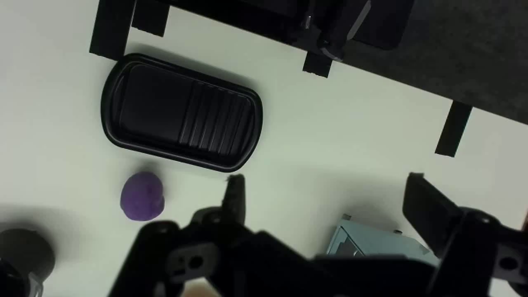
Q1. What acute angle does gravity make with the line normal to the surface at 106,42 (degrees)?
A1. 1

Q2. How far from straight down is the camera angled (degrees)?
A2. 18

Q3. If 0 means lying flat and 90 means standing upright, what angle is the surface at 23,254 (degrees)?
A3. 85

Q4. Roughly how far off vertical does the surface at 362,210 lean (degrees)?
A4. 90

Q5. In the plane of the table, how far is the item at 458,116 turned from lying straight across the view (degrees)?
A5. 77

